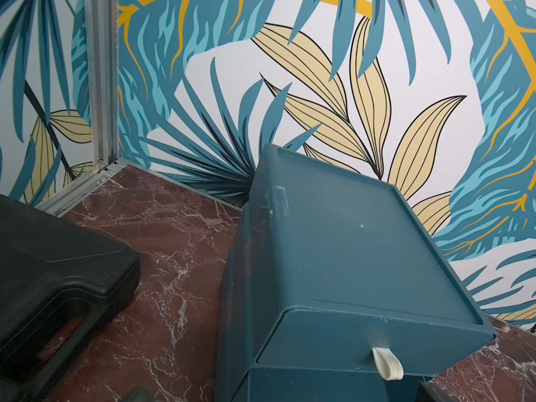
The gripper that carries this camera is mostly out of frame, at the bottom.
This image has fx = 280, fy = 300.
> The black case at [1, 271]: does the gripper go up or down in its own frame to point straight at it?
Down
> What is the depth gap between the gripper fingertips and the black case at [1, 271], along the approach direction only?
6.5in
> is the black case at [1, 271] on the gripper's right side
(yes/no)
No
